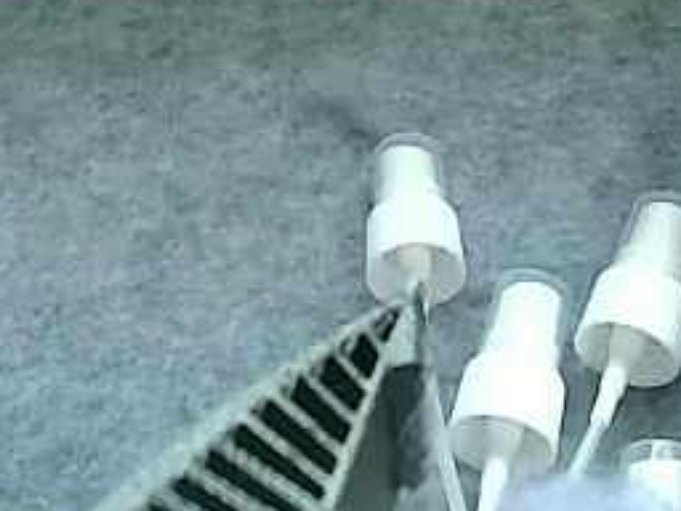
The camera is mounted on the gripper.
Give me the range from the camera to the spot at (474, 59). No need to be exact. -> Approximately 33 centimeters.
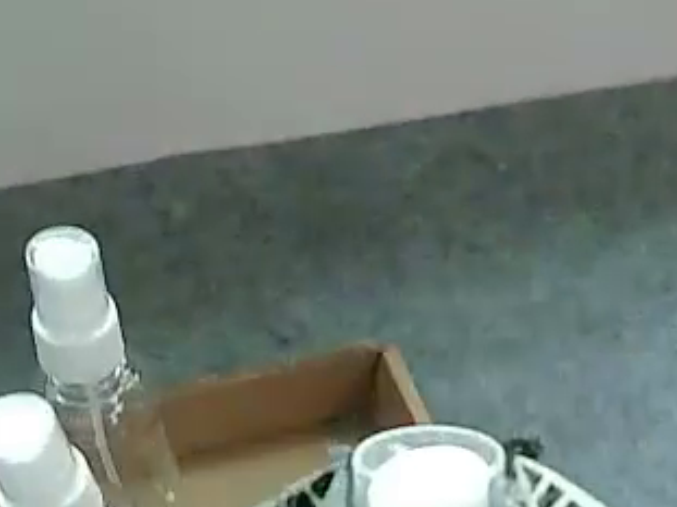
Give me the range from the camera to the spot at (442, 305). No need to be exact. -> Approximately 43 centimeters.
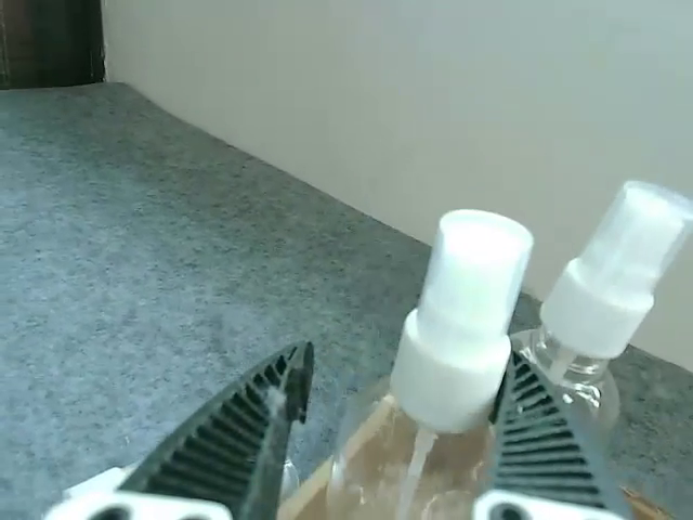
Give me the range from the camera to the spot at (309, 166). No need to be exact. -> Approximately 43 centimeters.
